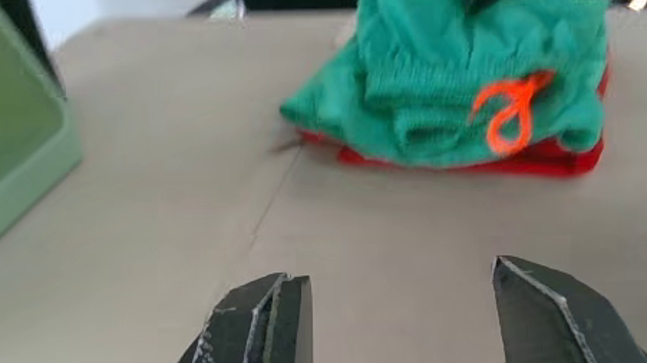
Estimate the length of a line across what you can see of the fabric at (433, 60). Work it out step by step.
Actual size ≈ 18.1 cm
Edges: (337, 54), (603, 72)
Size in the image = sqrt((603 - 337)^2 + (72 - 54)^2) = 267 px
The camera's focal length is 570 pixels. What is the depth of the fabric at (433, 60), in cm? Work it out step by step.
Depth = focal length * actual size / size in the image = 570 * 18.1 / 267 = 38.6 cm
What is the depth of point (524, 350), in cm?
8.4
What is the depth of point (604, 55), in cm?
37.6
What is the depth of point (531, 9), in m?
0.382
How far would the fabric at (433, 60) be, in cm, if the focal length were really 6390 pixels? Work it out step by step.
Depth = focal length * actual size / size in the image = 6390 * 18.1 / 267 = 433.2 cm
